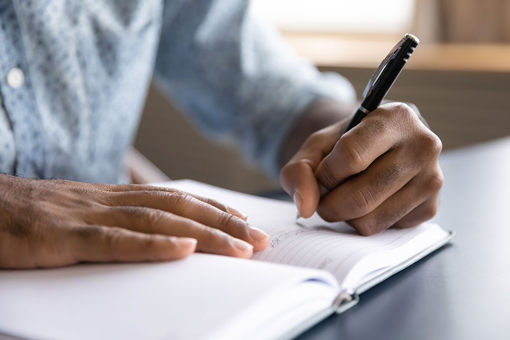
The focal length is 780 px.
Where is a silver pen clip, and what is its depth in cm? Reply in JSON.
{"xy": [383, 65], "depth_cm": 45.7}
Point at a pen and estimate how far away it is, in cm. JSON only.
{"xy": [383, 79], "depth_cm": 45.7}
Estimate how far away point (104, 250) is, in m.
0.378
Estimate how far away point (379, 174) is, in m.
0.440
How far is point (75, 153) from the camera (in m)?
0.675
